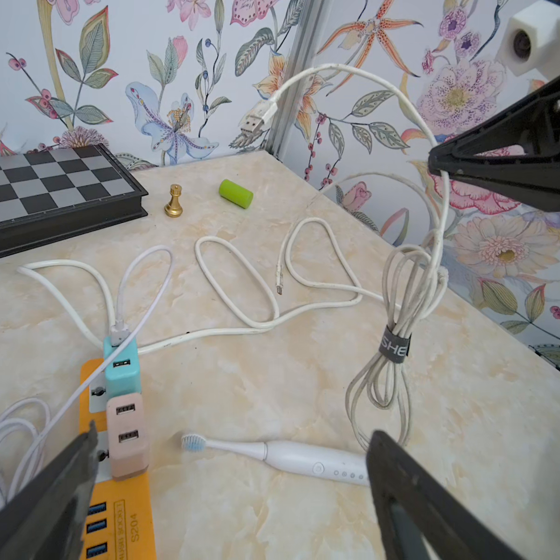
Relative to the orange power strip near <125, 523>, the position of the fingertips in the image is higher.
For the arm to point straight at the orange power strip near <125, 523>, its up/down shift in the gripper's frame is 15 cm down.
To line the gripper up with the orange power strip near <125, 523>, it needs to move 7 cm to the left.
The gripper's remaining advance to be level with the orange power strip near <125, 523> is 6 cm.
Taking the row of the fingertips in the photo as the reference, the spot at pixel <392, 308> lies above it.
